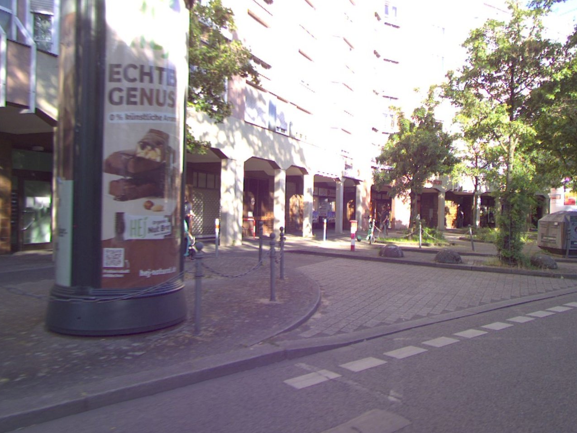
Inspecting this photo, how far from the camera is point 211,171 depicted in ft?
66.2

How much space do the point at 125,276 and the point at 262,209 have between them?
1898cm

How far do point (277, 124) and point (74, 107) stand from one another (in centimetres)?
1547

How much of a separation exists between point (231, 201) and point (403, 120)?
9.09 metres

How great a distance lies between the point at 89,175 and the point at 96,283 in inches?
44.9

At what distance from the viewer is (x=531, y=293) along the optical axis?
29.1 ft

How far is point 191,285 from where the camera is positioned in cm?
805

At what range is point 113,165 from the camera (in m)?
5.05

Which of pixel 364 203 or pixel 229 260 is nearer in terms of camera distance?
pixel 229 260

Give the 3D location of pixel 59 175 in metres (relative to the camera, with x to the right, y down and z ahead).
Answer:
(-2.67, -0.45, 5.32)

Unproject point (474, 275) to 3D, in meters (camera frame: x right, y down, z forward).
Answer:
(4.59, 1.40, 10.91)

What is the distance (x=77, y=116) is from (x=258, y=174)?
18.2 meters

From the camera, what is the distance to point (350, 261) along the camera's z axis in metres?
12.9

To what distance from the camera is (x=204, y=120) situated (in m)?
15.3

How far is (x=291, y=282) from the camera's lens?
848 cm

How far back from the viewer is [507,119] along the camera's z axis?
11636 mm

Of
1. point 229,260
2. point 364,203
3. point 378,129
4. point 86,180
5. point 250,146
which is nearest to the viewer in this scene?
point 86,180

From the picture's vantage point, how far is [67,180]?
5150 mm

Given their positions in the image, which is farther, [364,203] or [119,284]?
[364,203]

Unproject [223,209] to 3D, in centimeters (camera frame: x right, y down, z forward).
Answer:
(-239, -23, 1675)

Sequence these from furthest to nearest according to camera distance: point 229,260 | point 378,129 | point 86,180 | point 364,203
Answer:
point 378,129, point 364,203, point 229,260, point 86,180

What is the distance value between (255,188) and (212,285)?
1550cm
